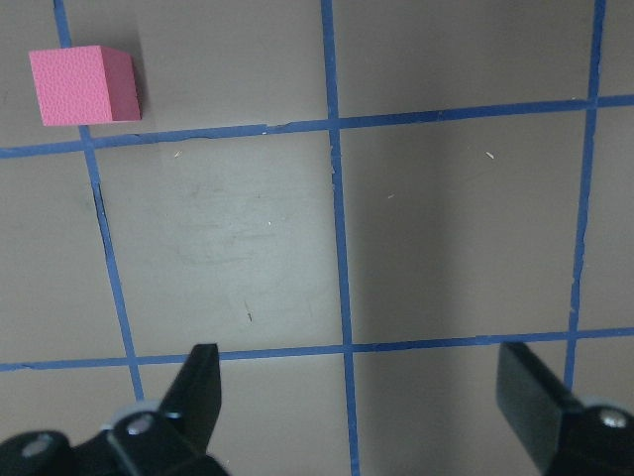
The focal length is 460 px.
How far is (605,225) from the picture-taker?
1.484 ft

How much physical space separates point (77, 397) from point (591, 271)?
0.569 m

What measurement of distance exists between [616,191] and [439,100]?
0.638 ft

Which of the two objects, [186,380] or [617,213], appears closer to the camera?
[186,380]

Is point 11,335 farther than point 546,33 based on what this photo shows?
Yes

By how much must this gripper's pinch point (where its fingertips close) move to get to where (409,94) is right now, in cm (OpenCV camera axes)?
(6.5, -16.7, 26.2)

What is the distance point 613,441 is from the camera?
0.091 metres

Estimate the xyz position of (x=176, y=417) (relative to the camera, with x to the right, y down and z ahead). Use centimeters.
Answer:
(-3.5, 4.2, 10.8)

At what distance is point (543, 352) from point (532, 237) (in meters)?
0.131

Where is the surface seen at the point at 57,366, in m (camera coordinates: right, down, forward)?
(-0.295, 0.143, 0.509)

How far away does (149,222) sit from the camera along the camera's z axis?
46.0 cm

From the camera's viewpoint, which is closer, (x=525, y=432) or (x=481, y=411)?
(x=525, y=432)

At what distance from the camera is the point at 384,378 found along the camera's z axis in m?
0.505

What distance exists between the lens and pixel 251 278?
1.558 feet

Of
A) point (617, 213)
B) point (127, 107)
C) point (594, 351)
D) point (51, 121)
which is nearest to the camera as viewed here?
point (51, 121)

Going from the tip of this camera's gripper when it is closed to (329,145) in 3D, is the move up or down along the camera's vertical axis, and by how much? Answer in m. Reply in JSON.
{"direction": "up", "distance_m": 0.124}

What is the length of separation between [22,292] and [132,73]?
0.260 meters

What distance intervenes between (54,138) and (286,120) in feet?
0.726

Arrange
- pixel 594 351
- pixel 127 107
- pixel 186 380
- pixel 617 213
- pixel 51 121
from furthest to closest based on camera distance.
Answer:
pixel 594 351
pixel 617 213
pixel 127 107
pixel 51 121
pixel 186 380

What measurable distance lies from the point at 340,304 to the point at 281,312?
62mm

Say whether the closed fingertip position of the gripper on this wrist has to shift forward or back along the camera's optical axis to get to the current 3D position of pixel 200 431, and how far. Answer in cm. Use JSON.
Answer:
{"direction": "back", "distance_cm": 3.7}

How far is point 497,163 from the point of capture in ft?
1.435

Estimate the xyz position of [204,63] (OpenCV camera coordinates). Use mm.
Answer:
(-109, -155, 417)

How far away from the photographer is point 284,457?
53.8 cm

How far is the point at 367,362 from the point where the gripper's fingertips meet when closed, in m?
0.356

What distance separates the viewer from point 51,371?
0.511 meters

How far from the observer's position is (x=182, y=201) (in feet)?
1.488
